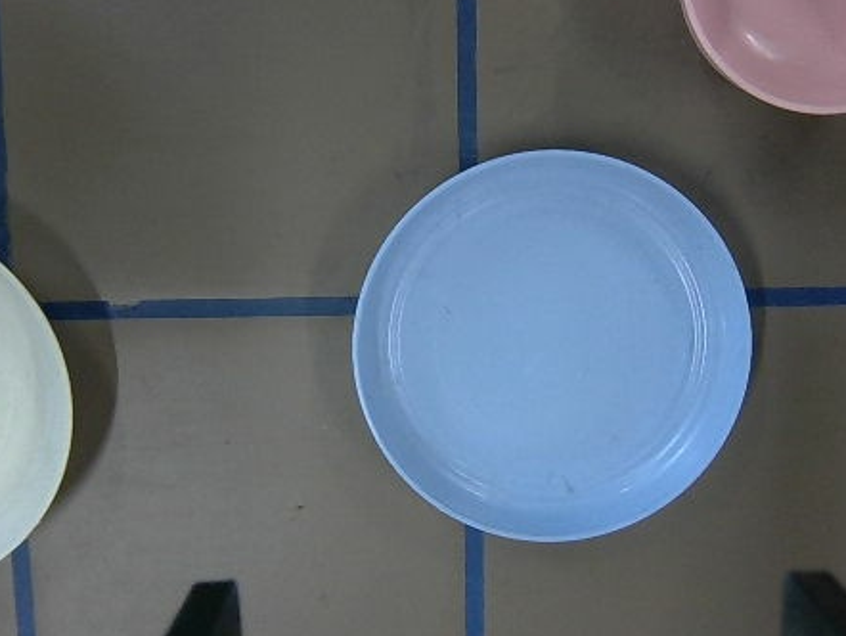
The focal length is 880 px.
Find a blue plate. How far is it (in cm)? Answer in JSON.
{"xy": [552, 343], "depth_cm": 47.0}
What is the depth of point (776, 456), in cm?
48.0
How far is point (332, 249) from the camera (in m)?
0.470
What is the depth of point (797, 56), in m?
0.446
